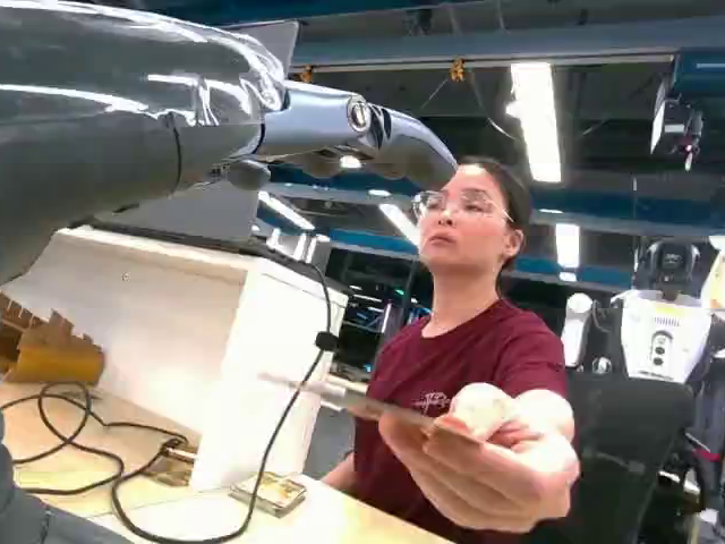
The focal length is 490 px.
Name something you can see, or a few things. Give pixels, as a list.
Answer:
- card (339, 399)

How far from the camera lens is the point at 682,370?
187.7 centimetres

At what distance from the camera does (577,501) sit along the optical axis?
840 mm

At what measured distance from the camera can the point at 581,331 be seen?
2.109 metres

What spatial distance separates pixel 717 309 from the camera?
1882mm

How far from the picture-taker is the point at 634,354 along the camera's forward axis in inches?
77.12
